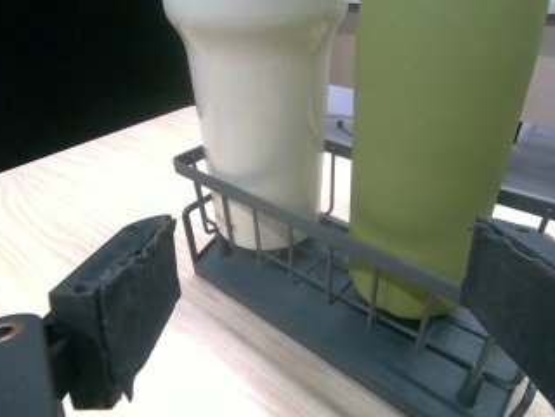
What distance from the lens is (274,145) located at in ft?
0.705

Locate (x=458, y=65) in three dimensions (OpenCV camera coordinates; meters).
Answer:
(0.063, -0.050, 0.129)

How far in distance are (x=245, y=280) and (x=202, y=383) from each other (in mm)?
75

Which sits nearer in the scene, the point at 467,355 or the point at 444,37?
the point at 444,37

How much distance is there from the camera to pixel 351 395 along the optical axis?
8.55 inches

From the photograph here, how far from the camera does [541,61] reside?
1.319 m

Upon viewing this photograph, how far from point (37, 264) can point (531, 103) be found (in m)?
1.654

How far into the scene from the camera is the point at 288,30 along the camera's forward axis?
0.178 metres

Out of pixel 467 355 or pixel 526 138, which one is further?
pixel 526 138

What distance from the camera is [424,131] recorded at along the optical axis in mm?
144

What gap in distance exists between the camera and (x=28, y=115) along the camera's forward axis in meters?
0.639

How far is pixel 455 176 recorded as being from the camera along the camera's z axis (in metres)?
0.149

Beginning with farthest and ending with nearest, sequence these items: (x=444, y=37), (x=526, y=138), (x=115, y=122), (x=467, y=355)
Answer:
(x=526, y=138) > (x=115, y=122) > (x=467, y=355) > (x=444, y=37)

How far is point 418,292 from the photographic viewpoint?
182 mm

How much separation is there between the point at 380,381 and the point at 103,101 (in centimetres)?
70.6

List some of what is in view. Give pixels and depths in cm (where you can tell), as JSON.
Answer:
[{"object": "bottle", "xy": [429, 131], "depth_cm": 14.3}, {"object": "basket", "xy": [370, 304]}, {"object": "tumbler", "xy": [261, 105], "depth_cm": 20.1}]

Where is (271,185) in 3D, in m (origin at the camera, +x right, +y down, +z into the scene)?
(-0.004, -0.014, 0.228)

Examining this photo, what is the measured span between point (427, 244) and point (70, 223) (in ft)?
1.129
